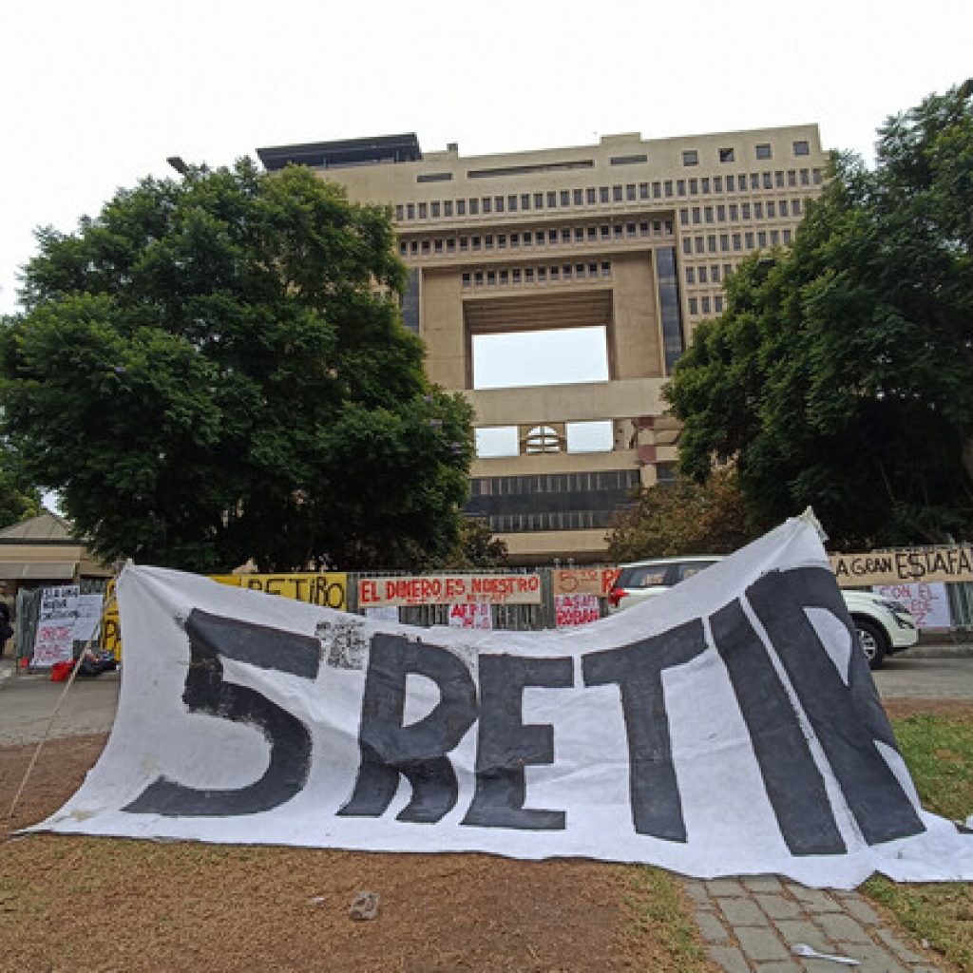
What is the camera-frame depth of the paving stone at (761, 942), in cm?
288.1
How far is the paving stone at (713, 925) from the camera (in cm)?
302.3
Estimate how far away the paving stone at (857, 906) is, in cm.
318.2
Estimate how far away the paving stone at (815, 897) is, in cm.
328.3
